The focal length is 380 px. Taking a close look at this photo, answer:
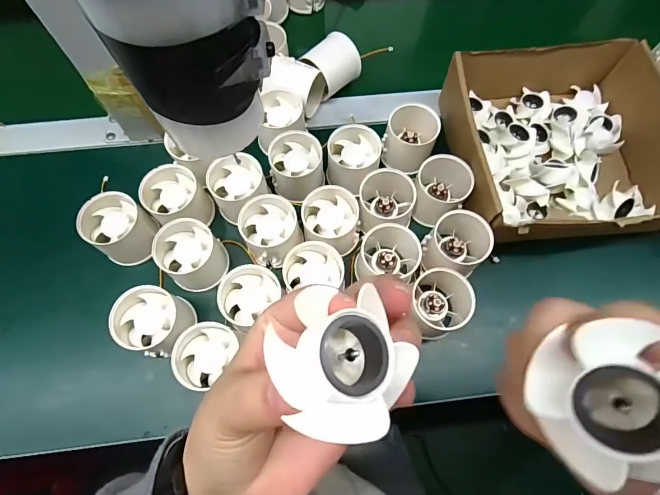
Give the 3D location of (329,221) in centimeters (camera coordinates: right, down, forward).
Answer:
(-0.1, -2.4, 34.6)

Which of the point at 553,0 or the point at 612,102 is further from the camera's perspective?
the point at 553,0

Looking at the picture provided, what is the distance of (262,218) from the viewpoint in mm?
346

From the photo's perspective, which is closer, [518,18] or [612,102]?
[612,102]

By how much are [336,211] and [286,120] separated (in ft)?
0.38

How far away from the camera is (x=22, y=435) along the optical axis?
33.2 centimetres

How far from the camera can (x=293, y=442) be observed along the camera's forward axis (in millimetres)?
156

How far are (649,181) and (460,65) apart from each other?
0.23 meters

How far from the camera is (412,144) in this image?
1.259 feet

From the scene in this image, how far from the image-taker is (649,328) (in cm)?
10.7

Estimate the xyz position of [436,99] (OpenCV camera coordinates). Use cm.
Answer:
(12.3, -17.0, 43.7)

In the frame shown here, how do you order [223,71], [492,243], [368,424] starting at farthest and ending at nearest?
1. [492,243]
2. [223,71]
3. [368,424]

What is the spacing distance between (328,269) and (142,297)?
157 millimetres

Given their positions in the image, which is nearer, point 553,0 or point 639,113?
point 639,113

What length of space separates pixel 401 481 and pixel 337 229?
34.3 cm

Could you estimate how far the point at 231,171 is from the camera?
0.36 metres

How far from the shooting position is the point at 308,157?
0.37 m

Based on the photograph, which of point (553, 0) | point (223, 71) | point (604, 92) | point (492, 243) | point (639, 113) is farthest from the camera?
point (553, 0)

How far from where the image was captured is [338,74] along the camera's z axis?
0.41m

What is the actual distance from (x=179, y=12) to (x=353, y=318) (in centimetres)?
11.8

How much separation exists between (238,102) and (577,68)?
41.1cm

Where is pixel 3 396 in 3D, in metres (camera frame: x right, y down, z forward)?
(-0.292, 0.134, 0.339)

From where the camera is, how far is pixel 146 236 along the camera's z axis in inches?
13.40
